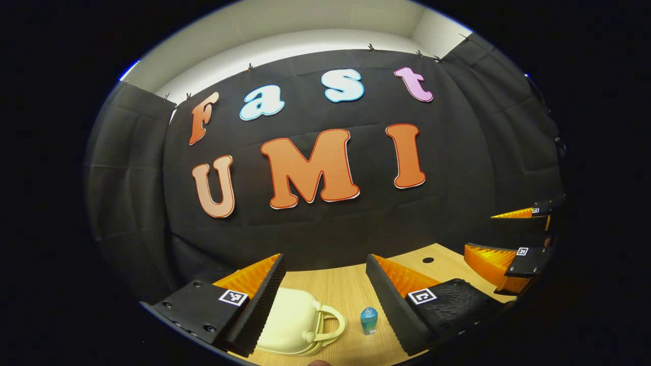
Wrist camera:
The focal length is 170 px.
Is the light wooden table at pixel x=340, y=290 nearer to the point the photo was taken from than the point at x=411, y=241? Answer yes or no. Don't guess: give unknown if it isn't shown. Yes.
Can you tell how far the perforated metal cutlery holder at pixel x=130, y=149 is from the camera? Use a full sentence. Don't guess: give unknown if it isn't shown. unknown
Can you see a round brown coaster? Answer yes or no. No.
